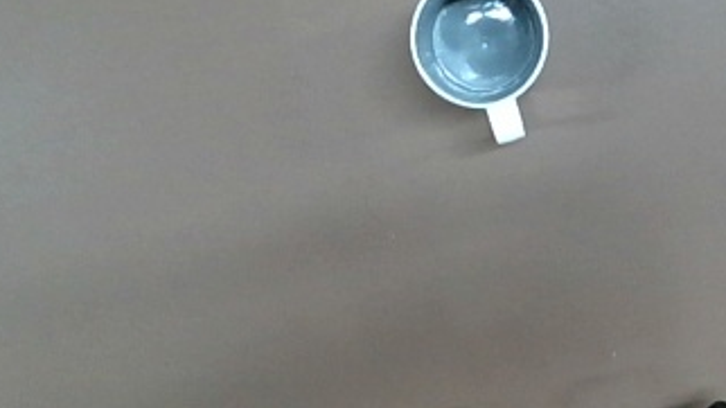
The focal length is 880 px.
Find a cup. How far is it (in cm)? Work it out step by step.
Position in the image: (476, 30)
Edges: (411, 31), (539, 67)
Size in the image = √((539 − 411)² + (67 − 31)²) = 133 px
True size ≈ 8.2 cm
Distance from the camera = focal length × true size / size in the image = 880 × 8.2 / 133 = 54.3 cm
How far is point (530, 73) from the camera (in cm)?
53.3
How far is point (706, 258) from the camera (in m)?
0.63
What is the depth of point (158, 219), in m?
0.64
